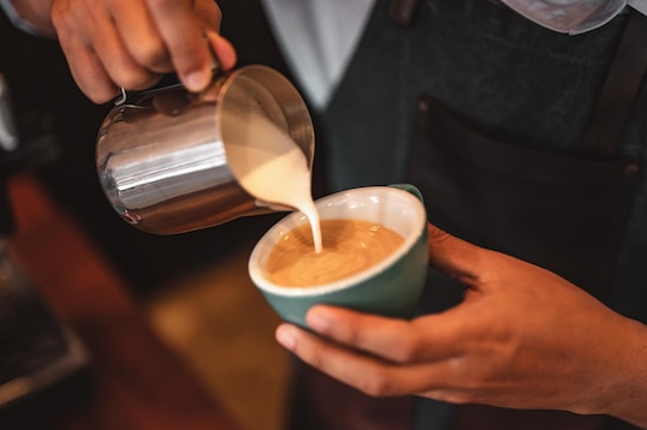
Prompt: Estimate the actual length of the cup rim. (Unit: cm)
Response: It comes to about 9.4 cm.

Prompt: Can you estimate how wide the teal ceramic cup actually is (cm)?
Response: The teal ceramic cup: about 8.4 cm.

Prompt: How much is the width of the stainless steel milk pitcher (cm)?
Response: 7.5 cm wide.

